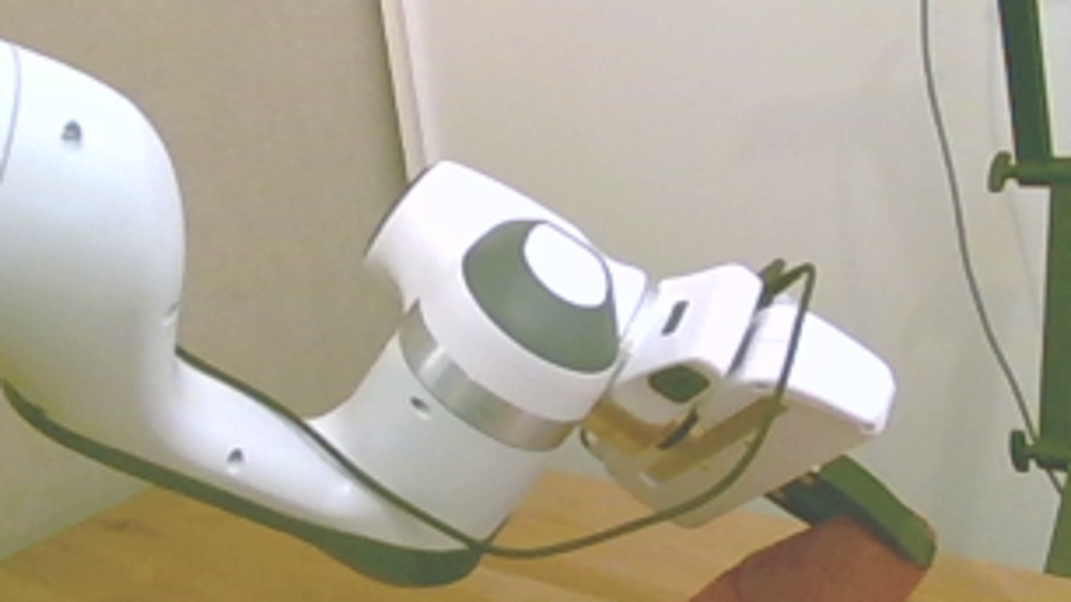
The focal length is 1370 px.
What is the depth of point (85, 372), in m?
0.513
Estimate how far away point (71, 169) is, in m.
0.468
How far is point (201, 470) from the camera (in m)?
0.580
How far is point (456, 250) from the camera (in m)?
0.631
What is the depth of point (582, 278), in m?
0.624
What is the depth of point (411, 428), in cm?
61.1
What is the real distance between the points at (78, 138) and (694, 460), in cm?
40.1
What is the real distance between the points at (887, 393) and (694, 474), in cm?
14.1
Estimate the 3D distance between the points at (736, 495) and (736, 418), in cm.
7.3
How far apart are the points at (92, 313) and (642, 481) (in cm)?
38.9
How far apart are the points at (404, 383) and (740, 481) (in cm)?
22.5
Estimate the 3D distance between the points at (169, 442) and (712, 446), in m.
0.303
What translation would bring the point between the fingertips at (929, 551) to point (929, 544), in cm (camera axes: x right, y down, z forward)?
-0.3, -0.6, -0.9
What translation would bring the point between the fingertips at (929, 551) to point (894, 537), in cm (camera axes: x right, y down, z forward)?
-2.4, -1.1, -1.7
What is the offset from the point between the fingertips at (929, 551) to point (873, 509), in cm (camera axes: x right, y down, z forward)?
-3.7, -2.7, -2.3
